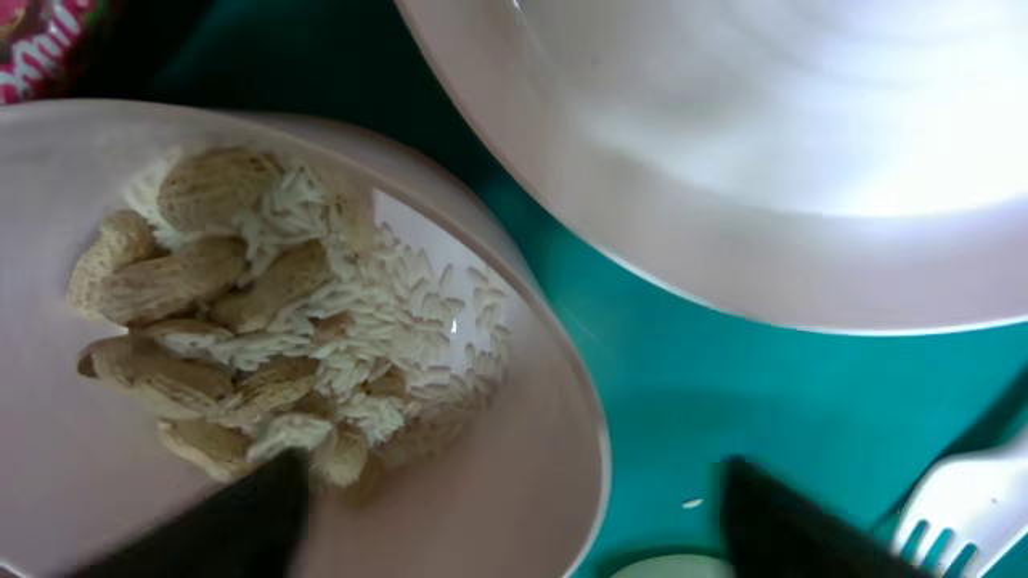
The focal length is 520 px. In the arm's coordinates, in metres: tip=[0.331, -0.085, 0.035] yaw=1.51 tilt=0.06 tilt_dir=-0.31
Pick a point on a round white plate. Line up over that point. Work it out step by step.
Round white plate: pixel (755, 145)
Spot straight below the gripper: (513, 379)
Gap right in the image ≈ 0.044 m
Gap up in the image ≈ 0.053 m
Image right, in the arm's axes = (cos(yaw), sin(yaw)) = (cos(1.51), sin(1.51)) = (0.061, 0.998)
Image up, in the arm's axes = (-sin(yaw), cos(yaw)) = (-0.998, 0.061)
Move = gap right × image right + gap up × image up = 0.044 × (0.061, 0.998) + 0.053 × (-0.998, 0.061) = (-0.050, 0.047) m
New position = tip + move = (0.331, -0.085) + (-0.050, 0.047) = (0.281, -0.038) m
Distance to move = √((-0.050)² + 0.047²) = 0.069 m
Lined up before the move (within 0.02 m)? 0.069 ≥ 0.02, so no
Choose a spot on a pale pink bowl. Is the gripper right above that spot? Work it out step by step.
Pale pink bowl: pixel (530, 400)
Spot straight below the gripper: (513, 379)
Gap right in the image ≈ 0.003 m
Gap up in the image ≈ -0.002 m
Image right, in the arm's axes = (cos(yaw), sin(yaw)) = (cos(1.51), sin(1.51)) = (0.061, 0.998)
Image up, in the arm's axes = (-sin(yaw), cos(yaw)) = (-0.998, 0.061)
Move = gap right × image right + gap up × image up = 0.003 × (0.061, 0.998) + (-0.002) × (-0.998, 0.061) = (0.002, 0.003) m
New position = tip + move = (0.331, -0.085) + (0.002, 0.003) = (0.333, -0.082) m
Distance to move = √(0.002² + 0.003²) = 0.004 m
Lined up (within 0.02 m)? 0.004 < 0.02, so yes
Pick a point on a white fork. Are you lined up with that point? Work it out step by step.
White fork: pixel (964, 492)
Spot straight below the gripper: (513, 379)
Gap right in the image ≈ 0.127 m
Gap up in the image ≈ -0.042 m
Image right, in the arm's axes = (cos(yaw), sin(yaw)) = (cos(1.51), sin(1.51)) = (0.061, 0.998)
Image up, in the arm's axes = (-sin(yaw), cos(yaw)) = (-0.998, 0.061)
Move = gap right × image right + gap up × image up = 0.127 × (0.061, 0.998) + (-0.042) × (-0.998, 0.061) = (0.050, 0.124) m
New position = tip + move = (0.331, -0.085) + (0.050, 0.124) = (0.381, 0.039) m
Distance to move = √(0.050² + 0.124²) = 0.134 m
Lined up (within 0.02 m)? 0.134 ≥ 0.02, so no
